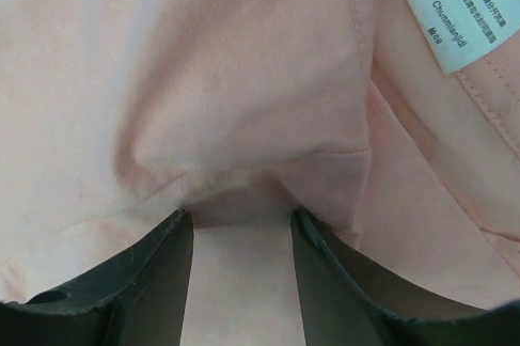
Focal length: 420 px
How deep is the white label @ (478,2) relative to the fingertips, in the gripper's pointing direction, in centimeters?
approximately 2.9 centimeters
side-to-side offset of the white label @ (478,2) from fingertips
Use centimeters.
right by 6.7 centimeters
